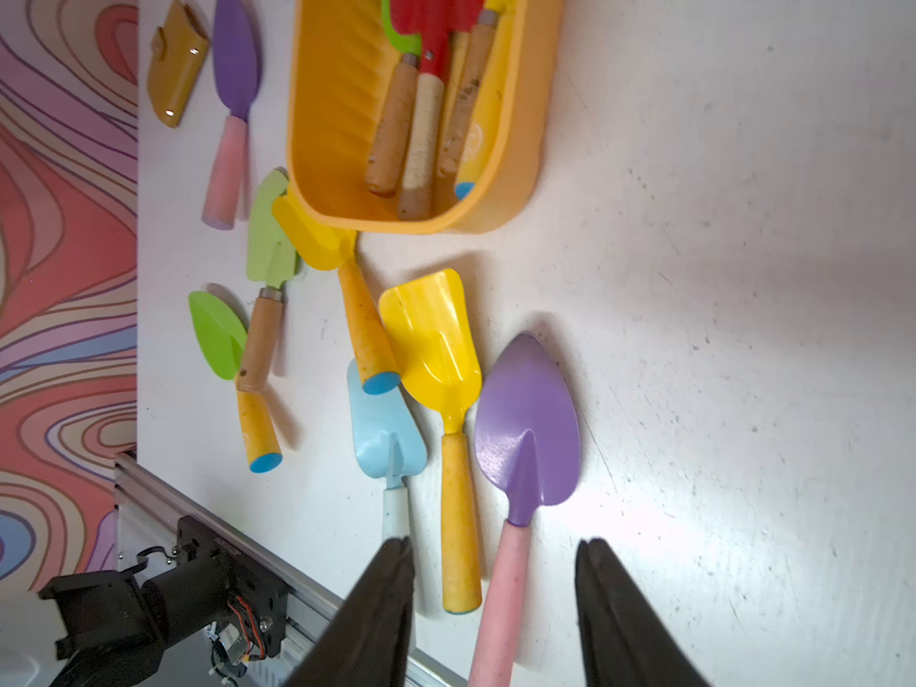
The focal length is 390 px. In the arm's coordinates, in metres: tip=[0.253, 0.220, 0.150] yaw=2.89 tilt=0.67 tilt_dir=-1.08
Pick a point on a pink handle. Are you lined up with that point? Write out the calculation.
Pink handle: pixel (502, 605)
Going straight down, the gripper lands at: (622, 440)
Error right in the picture ≈ -0.068 m
Error up in the picture ≈ -0.098 m
Picture right, in the arm's axes = (cos(yaw), sin(yaw)) = (cos(2.89), sin(2.89)) = (-0.969, 0.249)
Picture up, in the arm's axes = (-sin(yaw), cos(yaw)) = (-0.249, -0.969)
Move = error right × picture right + error up × picture up = -0.068 × (-0.969, 0.249) + (-0.098) × (-0.249, -0.969) = (0.090, 0.078) m
Goal = tip + move = (0.253, 0.220) + (0.090, 0.078) = (0.343, 0.298) m
Distance to move = √(0.090² + 0.078²) = 0.119 m
Lined up (within 0.02 m)? 0.119 ≥ 0.02, so no
